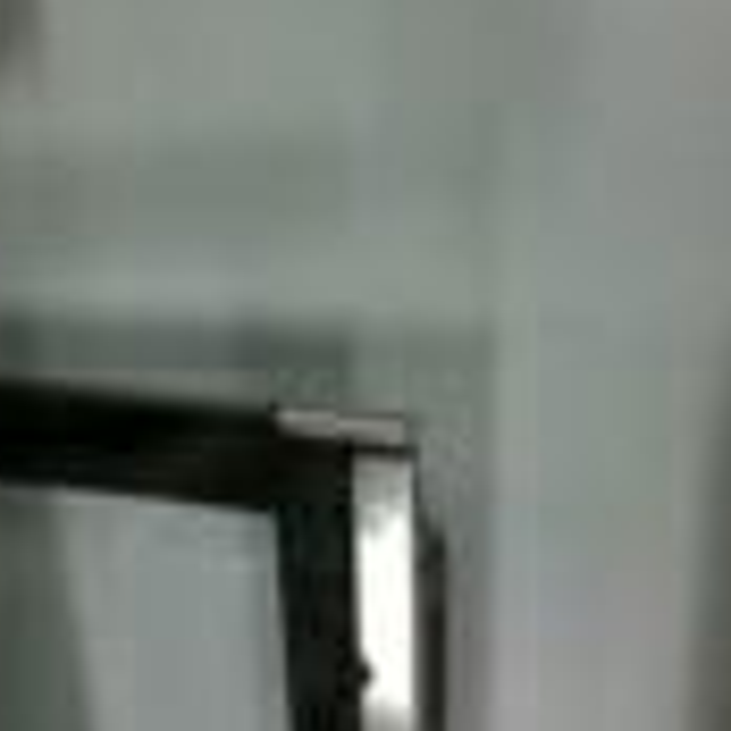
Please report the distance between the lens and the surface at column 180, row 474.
~261 mm.
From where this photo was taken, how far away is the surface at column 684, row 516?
~297 mm.
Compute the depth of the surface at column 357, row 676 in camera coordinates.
~271 mm.
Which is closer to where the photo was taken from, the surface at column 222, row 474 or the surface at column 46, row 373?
The surface at column 222, row 474.
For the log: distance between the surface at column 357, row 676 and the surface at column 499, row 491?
~57 mm.
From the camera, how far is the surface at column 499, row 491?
~300 mm.
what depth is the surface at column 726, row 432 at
~285 mm.
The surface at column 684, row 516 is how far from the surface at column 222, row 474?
~112 mm.
